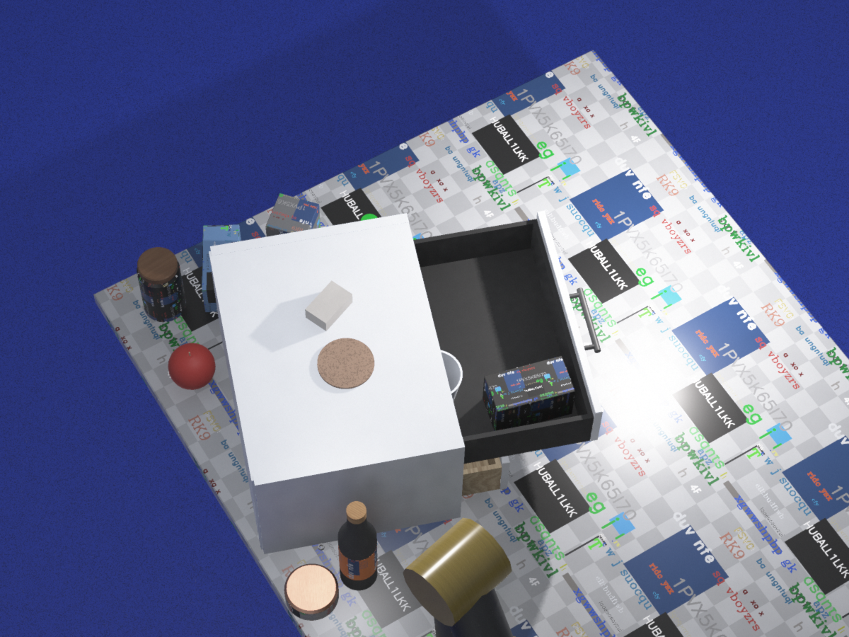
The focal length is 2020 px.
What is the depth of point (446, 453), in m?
3.05
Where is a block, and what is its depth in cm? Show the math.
Location: (328, 306)
Edge pixels: (313, 322), (344, 288)
Size in pixels = √((344 − 313)² + (322 − 288)²) = 46 px
Real size ≈ 7.3 cm
Distance = focal length × real size ÷ size in pixels = 2020 × 7.3 ÷ 46 = 320.6 cm
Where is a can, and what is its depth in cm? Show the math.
Location: (311, 592)
Edge pixels: (311, 563), (311, 620)
Size in pixels = 620 − 563 = 57 px
Real size ≈ 9.0 cm
Distance = focal length × real size ÷ size in pixels = 2020 × 9.0 ÷ 57 = 318.9 cm
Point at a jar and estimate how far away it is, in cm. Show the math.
Location: (160, 284)
Edge pixels: (140, 288), (182, 280)
Size in pixels = √((182 − 140)² + (288 − 280)²) = 43 px
Real size ≈ 7.0 cm
Distance = focal length × real size ÷ size in pixels = 2020 × 7.0 ÷ 43 = 328.8 cm
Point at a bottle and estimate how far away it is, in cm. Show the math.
Location: (357, 549)
Edge pixels: (338, 546), (376, 545)
Size in pixels = √((376 − 338)² + (546 − 545)²) = 38 px
Real size ≈ 5.8 cm
Distance = focal length × real size ÷ size in pixels = 2020 × 5.8 ÷ 38 = 308.3 cm
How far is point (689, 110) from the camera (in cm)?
476.6
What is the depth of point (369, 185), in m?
3.59
